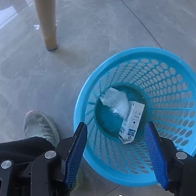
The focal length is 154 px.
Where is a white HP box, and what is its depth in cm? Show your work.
Location: (133, 122)
Edge pixels: (124, 143), (137, 102)
Apparent span = √((137 − 124)² + (143 − 102)²) = 43 px
Real span ≈ 13.1 cm
Depth = focal length × real span ÷ apparent span = 154 × 13.1 ÷ 43 = 46.9 cm
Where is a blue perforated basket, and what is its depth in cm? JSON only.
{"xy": [186, 84], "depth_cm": 31.7}
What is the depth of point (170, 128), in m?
0.387
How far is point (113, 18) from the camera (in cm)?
54.1
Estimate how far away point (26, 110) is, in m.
0.456
